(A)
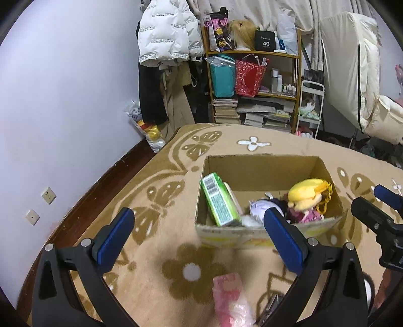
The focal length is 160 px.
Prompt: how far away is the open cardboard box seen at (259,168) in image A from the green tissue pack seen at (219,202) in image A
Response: about 14.4 cm

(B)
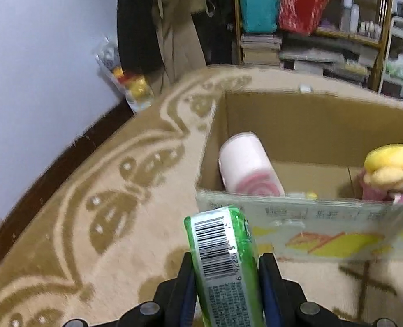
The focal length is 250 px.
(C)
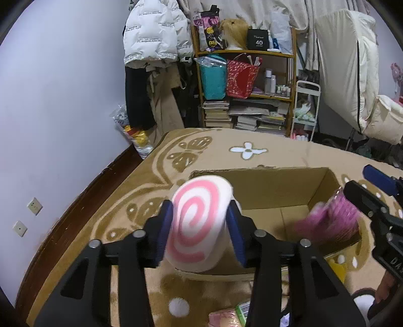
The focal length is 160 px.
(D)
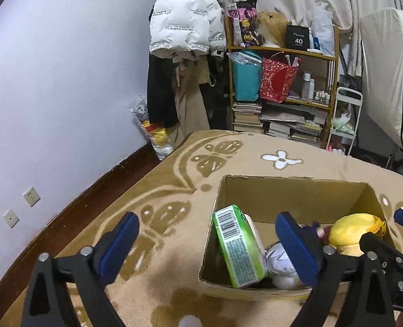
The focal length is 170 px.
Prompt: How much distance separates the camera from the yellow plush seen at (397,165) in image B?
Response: about 16.7 cm

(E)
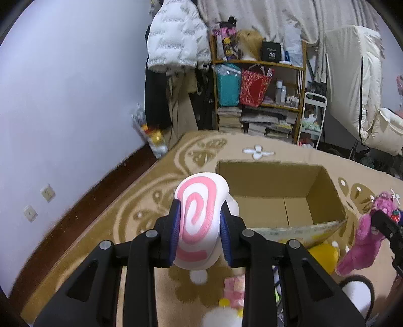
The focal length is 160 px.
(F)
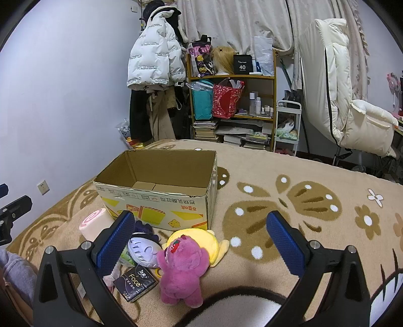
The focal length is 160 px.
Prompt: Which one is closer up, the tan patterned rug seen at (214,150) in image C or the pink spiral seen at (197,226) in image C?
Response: the pink spiral

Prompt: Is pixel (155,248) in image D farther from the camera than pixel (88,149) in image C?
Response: no

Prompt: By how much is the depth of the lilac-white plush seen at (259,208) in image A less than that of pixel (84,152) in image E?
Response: 59.8 cm

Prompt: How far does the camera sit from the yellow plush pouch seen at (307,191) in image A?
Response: about 19.5 cm

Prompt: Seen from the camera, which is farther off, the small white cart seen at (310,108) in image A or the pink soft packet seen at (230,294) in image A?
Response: the small white cart

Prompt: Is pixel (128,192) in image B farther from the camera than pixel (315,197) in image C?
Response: yes

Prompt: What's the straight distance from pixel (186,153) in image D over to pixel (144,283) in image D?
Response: about 38.9 cm

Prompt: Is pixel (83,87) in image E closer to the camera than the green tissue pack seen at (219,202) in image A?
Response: no

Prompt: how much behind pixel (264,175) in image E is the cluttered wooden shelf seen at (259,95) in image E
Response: about 65.2 cm

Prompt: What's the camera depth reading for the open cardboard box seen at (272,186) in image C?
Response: about 23.7 cm

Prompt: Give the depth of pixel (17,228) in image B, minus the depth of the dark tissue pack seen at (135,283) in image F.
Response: 70.7 cm

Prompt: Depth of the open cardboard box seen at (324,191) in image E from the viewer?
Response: about 24.3 cm

